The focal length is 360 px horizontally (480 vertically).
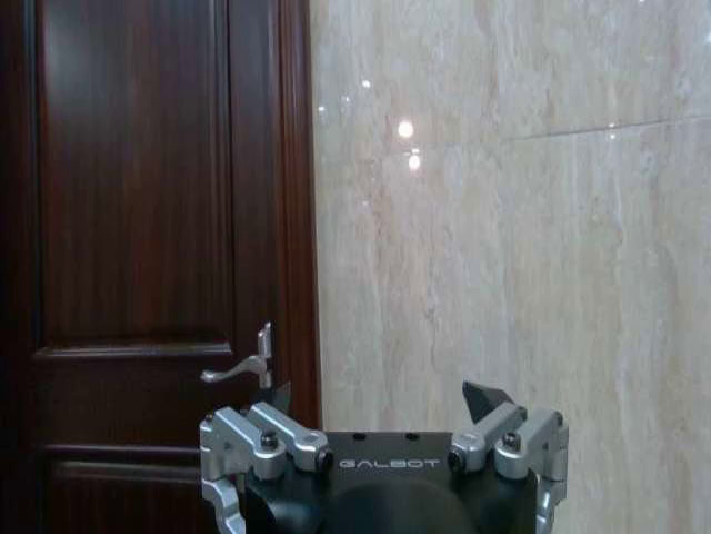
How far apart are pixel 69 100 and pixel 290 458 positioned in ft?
2.81

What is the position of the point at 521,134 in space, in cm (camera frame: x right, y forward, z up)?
(20.4, 44.9, 13.1)

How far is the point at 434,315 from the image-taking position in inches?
18.32

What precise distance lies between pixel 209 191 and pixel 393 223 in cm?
35.9

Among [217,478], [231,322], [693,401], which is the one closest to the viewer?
[217,478]

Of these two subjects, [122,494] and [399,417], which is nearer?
[399,417]

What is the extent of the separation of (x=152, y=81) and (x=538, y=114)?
0.66m

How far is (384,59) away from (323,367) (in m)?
0.32

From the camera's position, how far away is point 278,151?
1.646 feet

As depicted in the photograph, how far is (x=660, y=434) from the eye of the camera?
41.2cm

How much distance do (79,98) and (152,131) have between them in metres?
0.18

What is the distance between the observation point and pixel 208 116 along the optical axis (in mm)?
646

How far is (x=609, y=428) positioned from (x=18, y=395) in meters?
1.02

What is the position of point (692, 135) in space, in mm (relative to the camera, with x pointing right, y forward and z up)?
(384, 413, 119)

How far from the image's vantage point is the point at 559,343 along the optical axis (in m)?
0.43

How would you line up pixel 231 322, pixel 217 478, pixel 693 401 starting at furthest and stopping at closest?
pixel 231 322, pixel 693 401, pixel 217 478

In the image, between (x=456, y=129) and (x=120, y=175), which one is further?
(x=120, y=175)

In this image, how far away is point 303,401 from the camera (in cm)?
47.4

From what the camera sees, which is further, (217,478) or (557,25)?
(557,25)

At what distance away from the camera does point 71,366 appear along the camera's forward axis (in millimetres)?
694

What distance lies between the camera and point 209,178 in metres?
0.64

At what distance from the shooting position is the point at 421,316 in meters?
0.47

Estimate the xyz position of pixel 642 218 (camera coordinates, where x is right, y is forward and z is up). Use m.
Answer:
(0.334, 0.421, 0.048)
